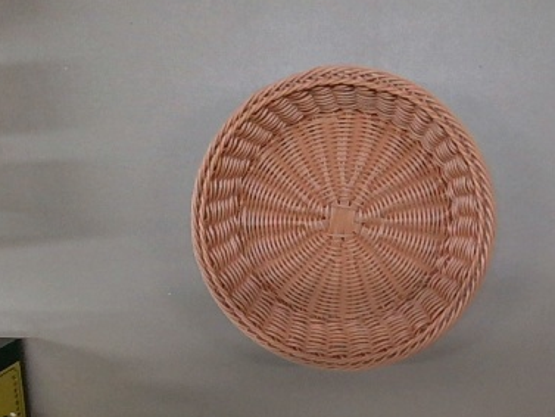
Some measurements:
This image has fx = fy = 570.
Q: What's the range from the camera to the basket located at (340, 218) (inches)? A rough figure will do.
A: 23
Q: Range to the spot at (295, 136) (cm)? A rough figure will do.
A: 59
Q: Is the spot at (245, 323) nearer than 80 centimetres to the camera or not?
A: yes
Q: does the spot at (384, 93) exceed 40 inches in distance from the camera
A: no
